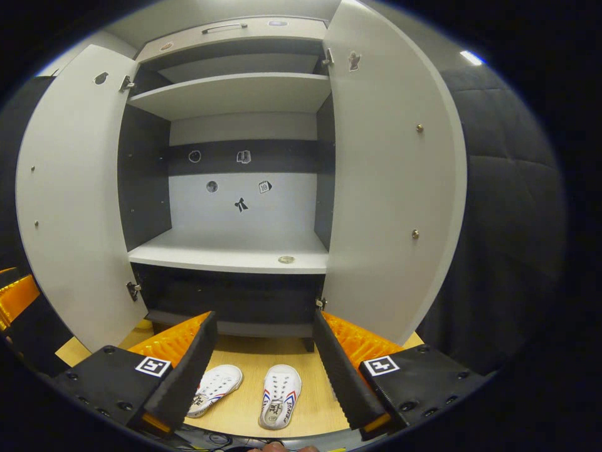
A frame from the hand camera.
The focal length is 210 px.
Okay, how far behind the point at (416, 231) does the point at (205, 208) sit (centimetres)?

45.7

I want to know how far the point at (323, 179) is from the camera. Give it in centimetres.

53.2

Give me the range from the camera to the point at (135, 181). Give it in centimetres.

36.1

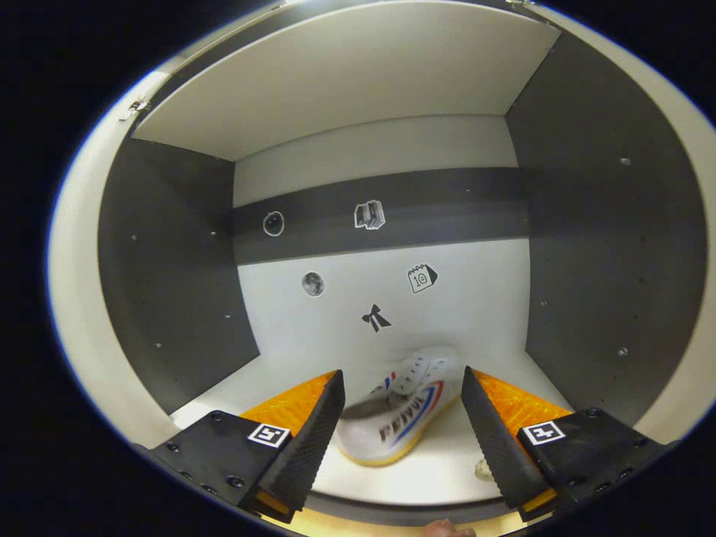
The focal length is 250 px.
I want to know how far the point at (313, 129) is from the camera. Give it in centimetres.

31.9

Give me the range from the camera to the point at (435, 322). Give it in centimetres.

32.9

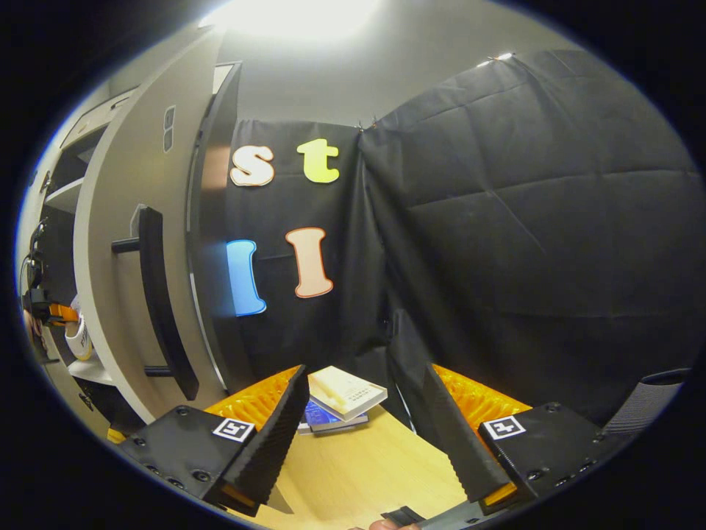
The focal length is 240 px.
I want to know how far the point at (251, 223) is from the camera. Give it in centimetres.

82.5

Give me the range from the camera to the point at (234, 210). Give it in centimetres.

79.4

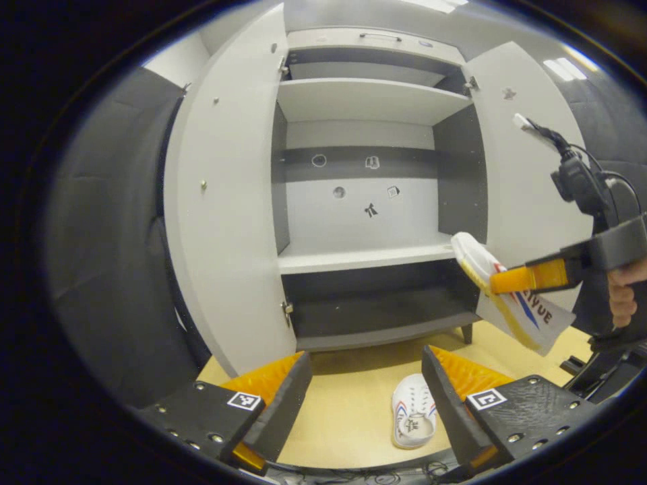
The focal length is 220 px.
I want to know how far the point at (284, 395) is from the camera. Give it in centimetres.

8.6

Give me the range from the camera to the point at (486, 382). Give it in centimetres.

6.4

